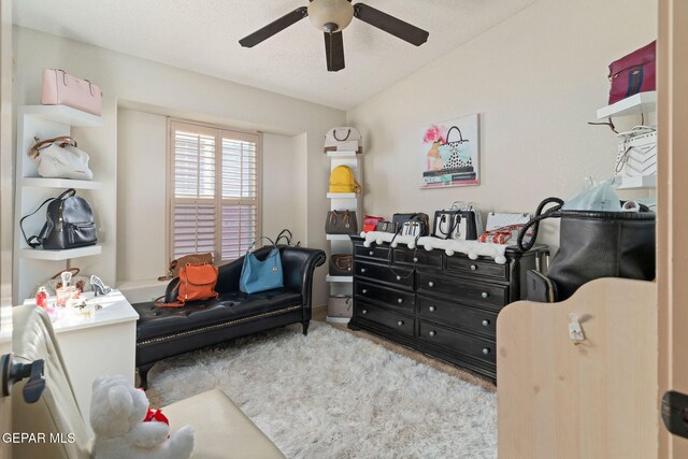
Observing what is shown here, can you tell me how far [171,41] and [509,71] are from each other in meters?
2.84

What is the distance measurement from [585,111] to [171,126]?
3.68m

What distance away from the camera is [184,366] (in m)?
2.61

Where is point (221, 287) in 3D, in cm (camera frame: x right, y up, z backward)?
(-124, -59, -328)

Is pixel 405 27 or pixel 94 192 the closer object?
pixel 405 27

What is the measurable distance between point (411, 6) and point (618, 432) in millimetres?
2715

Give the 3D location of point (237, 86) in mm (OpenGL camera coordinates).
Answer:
(-1151, 1538, -3479)

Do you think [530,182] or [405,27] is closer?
[405,27]

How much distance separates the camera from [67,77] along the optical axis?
2.34 metres

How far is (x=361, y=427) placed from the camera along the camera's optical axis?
1.87 metres

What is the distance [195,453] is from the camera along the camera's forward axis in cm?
107

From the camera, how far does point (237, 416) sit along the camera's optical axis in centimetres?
127

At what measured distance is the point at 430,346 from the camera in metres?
2.74

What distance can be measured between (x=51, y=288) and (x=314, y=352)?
2083 mm

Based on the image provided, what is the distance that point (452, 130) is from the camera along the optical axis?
314cm

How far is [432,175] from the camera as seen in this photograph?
3305 mm

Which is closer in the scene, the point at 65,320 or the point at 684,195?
the point at 684,195

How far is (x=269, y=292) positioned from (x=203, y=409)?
73.7 inches

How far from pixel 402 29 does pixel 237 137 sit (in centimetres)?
237

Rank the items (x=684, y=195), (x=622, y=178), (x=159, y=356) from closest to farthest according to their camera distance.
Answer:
(x=684, y=195) < (x=622, y=178) < (x=159, y=356)

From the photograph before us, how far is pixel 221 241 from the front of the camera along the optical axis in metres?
3.72

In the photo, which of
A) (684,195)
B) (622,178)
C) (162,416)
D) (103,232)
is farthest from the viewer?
(103,232)

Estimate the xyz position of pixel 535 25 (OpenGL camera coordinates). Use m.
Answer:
(1.52, 1.61, -2.56)
